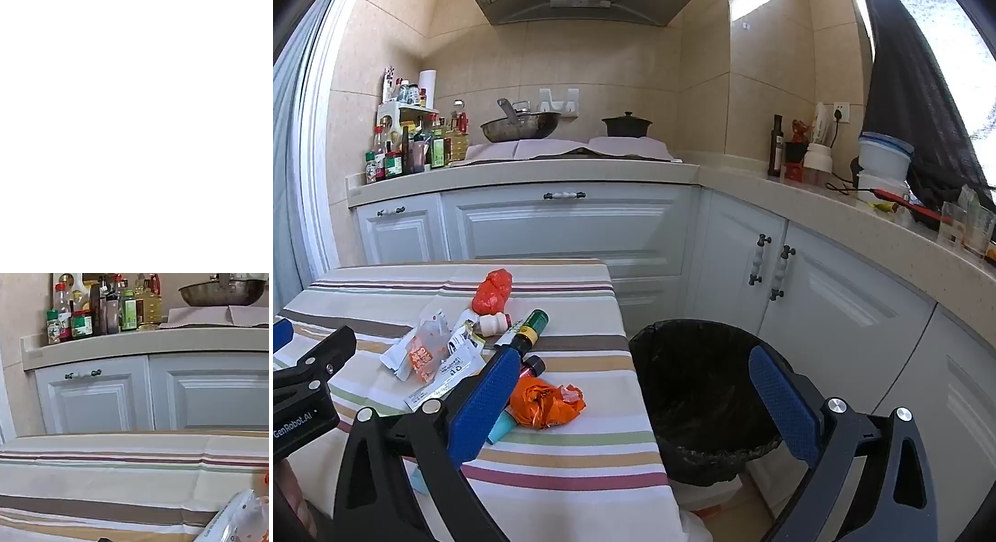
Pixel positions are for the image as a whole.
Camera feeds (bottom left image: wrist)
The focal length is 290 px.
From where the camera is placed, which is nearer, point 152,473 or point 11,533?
point 11,533

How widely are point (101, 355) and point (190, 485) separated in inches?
21.70

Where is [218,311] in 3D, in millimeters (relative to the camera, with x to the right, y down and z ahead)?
(244, -311, 850)

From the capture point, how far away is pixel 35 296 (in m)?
0.925

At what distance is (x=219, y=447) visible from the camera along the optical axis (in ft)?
1.471

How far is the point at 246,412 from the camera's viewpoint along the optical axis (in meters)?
0.761

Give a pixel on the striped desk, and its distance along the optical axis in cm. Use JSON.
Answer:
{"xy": [43, 522], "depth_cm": 32.8}

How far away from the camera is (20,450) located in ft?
1.888

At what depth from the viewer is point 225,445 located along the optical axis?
0.454 meters

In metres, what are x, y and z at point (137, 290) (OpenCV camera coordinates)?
(-0.019, -0.449, 1.048)

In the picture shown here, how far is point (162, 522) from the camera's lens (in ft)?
0.960

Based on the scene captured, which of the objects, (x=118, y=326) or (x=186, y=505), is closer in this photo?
(x=186, y=505)

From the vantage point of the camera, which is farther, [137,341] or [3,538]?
[137,341]

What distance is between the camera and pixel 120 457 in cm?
46.6

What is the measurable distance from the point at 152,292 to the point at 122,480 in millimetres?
851

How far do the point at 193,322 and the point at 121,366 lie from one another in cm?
24.8

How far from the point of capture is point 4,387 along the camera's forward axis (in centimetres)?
79.8

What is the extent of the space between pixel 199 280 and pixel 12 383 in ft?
2.889
